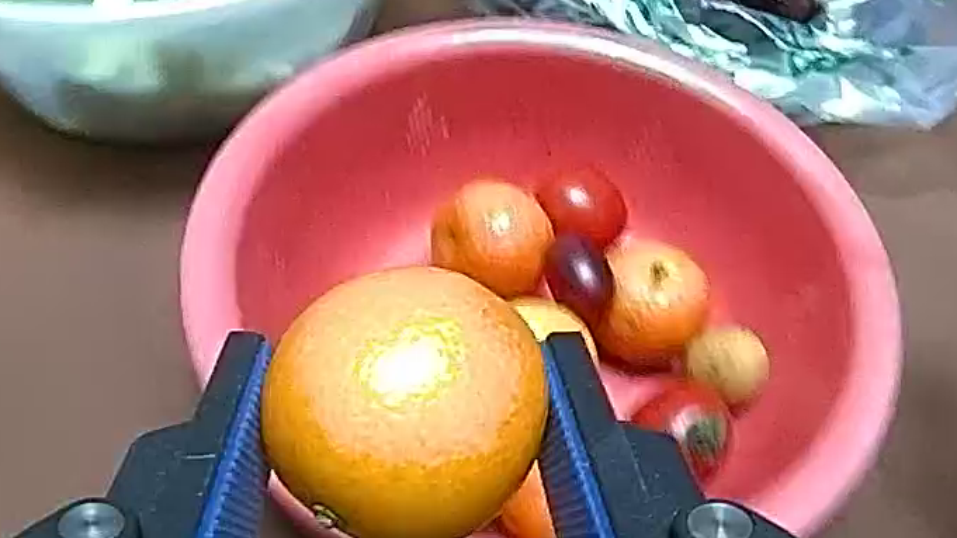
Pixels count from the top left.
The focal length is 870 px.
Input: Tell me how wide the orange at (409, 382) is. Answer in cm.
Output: Maybe 3.4 centimetres.
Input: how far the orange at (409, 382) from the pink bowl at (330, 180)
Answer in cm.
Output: approx 17.6 centimetres
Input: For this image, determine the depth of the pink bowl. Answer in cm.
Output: The pink bowl sits about 27.0 centimetres away.
